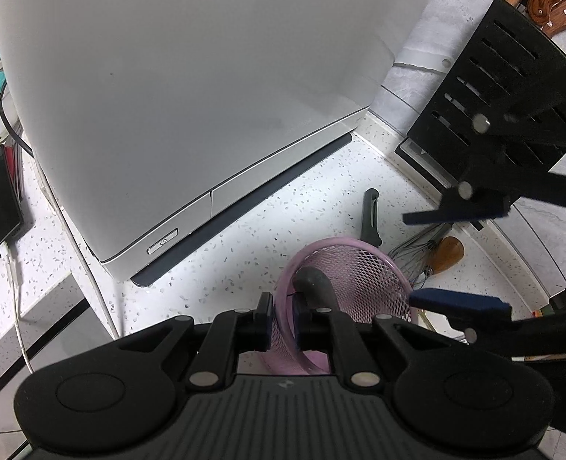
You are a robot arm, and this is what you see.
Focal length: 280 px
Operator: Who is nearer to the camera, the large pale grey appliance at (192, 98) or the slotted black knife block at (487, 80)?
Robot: The large pale grey appliance.
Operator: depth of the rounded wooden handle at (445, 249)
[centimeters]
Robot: 29.2 cm.
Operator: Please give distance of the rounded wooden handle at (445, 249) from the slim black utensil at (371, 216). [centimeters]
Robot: 10.3 cm.
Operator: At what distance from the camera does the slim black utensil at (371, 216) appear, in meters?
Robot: 0.303 m.
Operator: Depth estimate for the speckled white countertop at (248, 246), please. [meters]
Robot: 0.260 m.
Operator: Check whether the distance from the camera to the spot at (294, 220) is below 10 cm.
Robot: No.
